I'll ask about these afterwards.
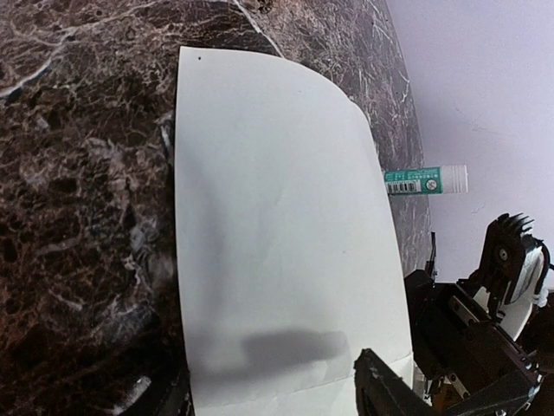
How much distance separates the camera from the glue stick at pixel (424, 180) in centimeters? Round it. 23
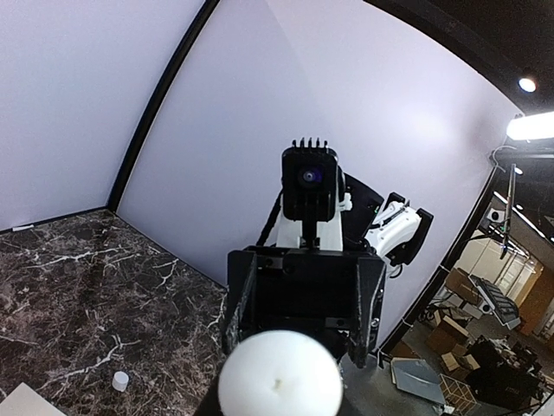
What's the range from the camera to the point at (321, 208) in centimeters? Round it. 21
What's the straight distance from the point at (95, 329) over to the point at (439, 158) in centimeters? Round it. 92
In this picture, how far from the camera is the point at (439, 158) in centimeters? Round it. 74
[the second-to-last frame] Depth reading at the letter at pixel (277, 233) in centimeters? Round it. 13
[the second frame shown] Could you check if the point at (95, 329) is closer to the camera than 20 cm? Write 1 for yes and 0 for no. 0
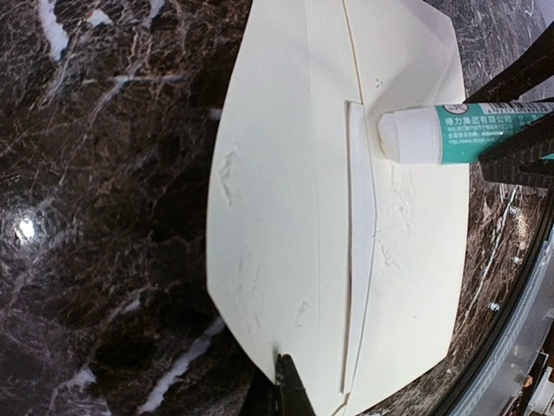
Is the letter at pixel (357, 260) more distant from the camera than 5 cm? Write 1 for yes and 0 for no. 1
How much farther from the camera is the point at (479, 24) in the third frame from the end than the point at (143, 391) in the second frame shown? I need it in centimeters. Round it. 38
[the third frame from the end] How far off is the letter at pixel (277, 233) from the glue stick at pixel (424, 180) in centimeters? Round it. 16
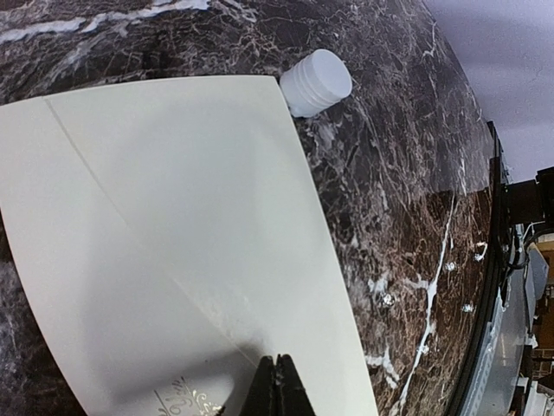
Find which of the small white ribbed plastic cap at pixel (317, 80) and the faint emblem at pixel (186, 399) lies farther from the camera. small white ribbed plastic cap
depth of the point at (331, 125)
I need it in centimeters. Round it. 14
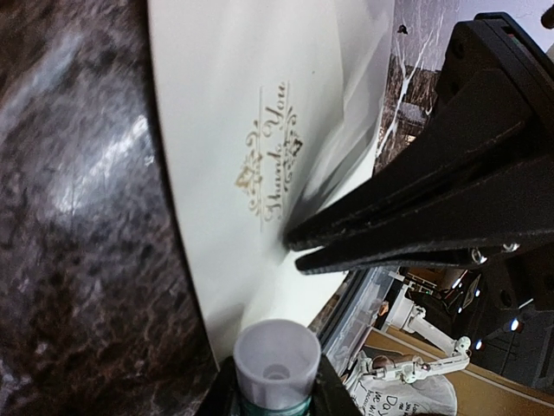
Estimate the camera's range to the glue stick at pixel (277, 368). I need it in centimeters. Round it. 7
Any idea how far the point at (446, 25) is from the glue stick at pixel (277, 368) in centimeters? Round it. 37
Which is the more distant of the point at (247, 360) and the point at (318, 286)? point at (318, 286)
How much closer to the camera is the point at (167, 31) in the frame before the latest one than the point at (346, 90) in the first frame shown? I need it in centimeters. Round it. 13
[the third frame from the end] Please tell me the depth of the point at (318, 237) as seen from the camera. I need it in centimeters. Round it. 10
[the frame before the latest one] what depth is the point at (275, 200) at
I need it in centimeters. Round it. 11
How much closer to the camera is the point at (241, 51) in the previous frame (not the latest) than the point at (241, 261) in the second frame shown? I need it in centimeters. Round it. 8
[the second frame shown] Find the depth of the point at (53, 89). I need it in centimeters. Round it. 48
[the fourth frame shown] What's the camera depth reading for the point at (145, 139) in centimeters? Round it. 8
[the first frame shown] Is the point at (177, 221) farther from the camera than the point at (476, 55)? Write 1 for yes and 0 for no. 0
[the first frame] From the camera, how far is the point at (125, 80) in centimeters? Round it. 8
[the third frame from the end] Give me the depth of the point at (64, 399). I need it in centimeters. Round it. 7
